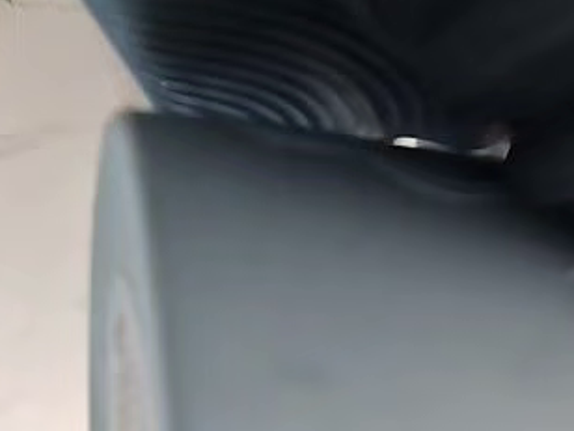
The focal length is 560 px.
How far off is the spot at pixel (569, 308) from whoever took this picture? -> 0.061 meters.
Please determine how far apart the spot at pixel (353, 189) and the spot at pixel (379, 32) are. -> 0.019 meters.
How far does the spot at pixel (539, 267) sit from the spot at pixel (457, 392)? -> 0.019 meters.
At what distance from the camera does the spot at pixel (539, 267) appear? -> 0.063 meters.
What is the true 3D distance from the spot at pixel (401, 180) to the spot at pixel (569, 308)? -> 0.025 meters.
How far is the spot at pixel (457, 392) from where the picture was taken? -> 0.056 meters.
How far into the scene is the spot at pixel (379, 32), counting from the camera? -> 0.070 meters.
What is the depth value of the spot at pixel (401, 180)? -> 0.068 meters.
